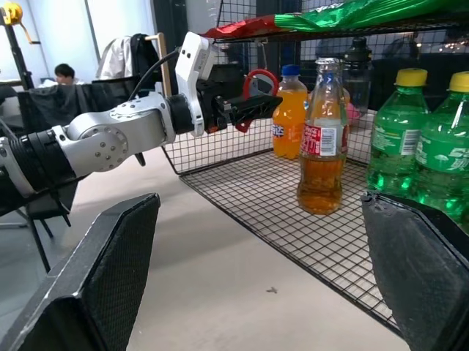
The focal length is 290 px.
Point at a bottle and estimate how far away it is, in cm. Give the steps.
Location: (323, 153)
Edge pixels: (316, 214), (333, 58)
Size in pixels = sqrt((333 - 316)^2 + (214 - 58)^2) = 157 px
True size: about 17.2 cm
Distance from the camera = focal length * true size / size in pixels = 290 * 17.2 / 157 = 31.8 cm
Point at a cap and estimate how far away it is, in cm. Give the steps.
Location: (409, 77)
Edge pixels: (411, 68), (411, 86)
Size in pixels = 86 - 68 = 18 px
True size: about 2.0 cm
Distance from the camera = focal length * true size / size in pixels = 290 * 2.0 / 18 = 32.2 cm
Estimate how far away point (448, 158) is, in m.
0.273
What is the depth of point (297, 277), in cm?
25.4
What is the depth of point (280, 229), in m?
0.321
